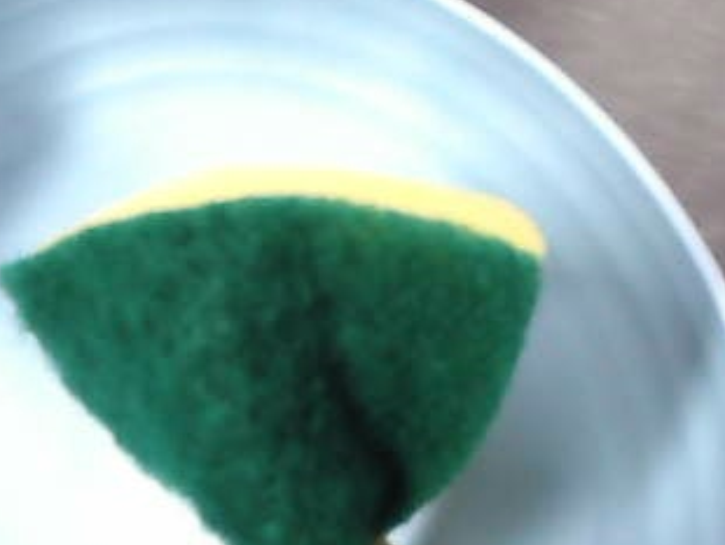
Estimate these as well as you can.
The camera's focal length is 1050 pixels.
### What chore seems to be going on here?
Wiping a dish

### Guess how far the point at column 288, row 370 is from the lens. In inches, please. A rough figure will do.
4 inches

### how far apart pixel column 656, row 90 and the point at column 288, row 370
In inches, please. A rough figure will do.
11 inches

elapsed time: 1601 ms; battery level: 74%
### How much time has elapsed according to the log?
The elapsed time is 1601 ms.

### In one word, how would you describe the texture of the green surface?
Fuzzy

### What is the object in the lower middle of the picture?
It is a green and yellow scouring sponge.

